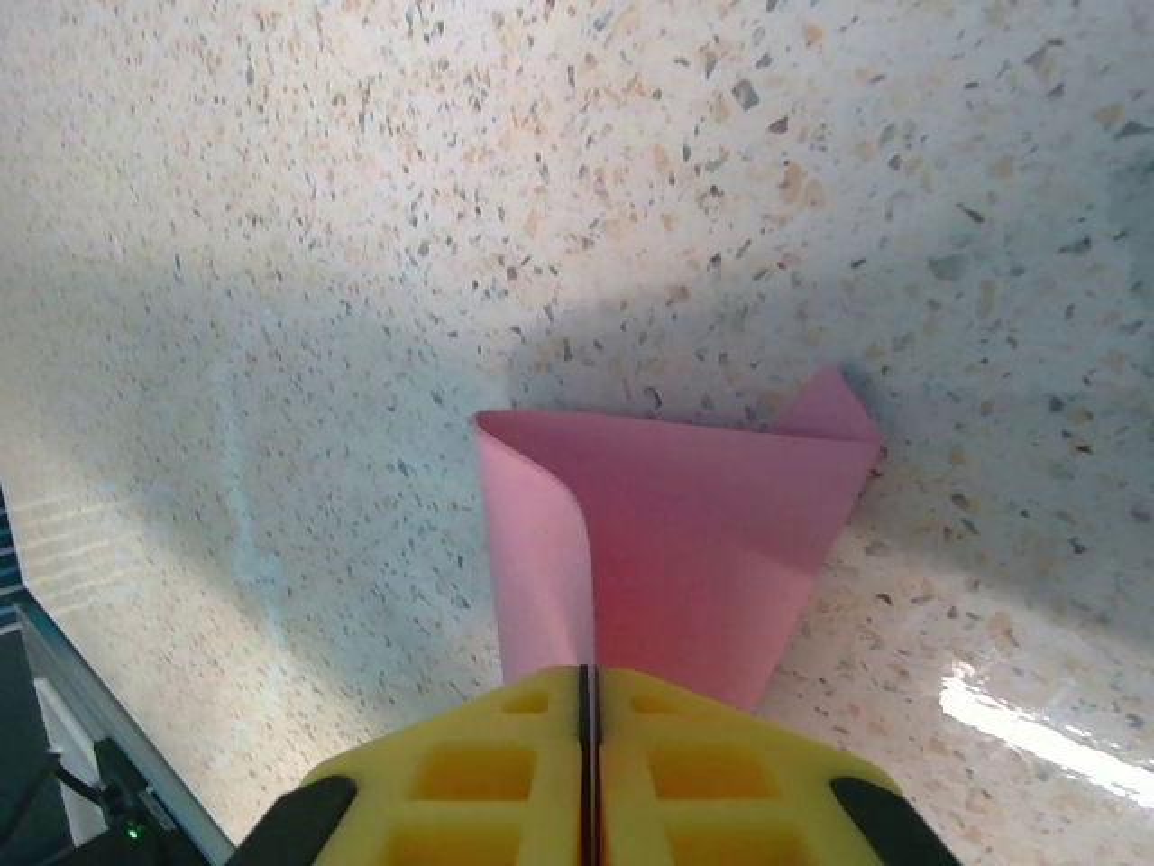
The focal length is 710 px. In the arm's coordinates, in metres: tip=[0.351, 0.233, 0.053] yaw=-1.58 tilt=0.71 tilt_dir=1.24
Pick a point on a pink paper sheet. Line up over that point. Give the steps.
Pink paper sheet: at (659, 549)
Where the gripper would land: (728, 598)
Gap right in the image ≈ -0.011 m
Gap up in the image ≈ 0.007 m
Image right, in the arm's axes = (cos(yaw), sin(yaw)) = (cos(-1.58), sin(-1.58)) = (-0.009, -1.000)
Image up, in the arm's axes = (-sin(yaw), cos(yaw)) = (1.000, -0.009)
Move = gap right × image right + gap up × image up = -0.011 × (-0.009, -1.000) + 0.007 × (1.000, -0.009) = (0.007, 0.011) m
Goal = tip + move = (0.351, 0.233) + (0.007, 0.011) = (0.358, 0.244) m
Length of the move = √(0.007² + 0.011²) = 0.013 m
Lined up before moving (within 0.02 m)? 0.013 < 0.02, so yes
